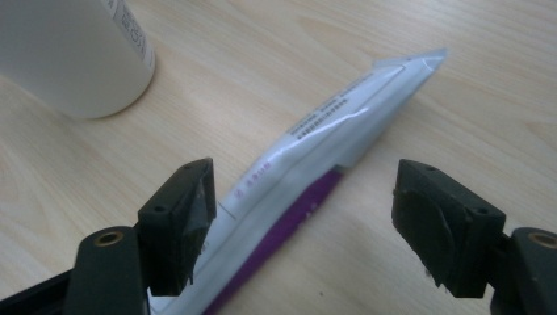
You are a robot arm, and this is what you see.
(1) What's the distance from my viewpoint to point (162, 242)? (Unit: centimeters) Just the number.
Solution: 6.6
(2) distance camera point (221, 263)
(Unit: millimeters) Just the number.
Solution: 118
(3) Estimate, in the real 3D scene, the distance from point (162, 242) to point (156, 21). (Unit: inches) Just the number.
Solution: 7.6
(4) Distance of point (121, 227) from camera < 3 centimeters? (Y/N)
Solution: N.
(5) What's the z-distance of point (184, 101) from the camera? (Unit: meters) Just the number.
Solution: 0.179
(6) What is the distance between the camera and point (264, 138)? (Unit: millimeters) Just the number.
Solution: 164
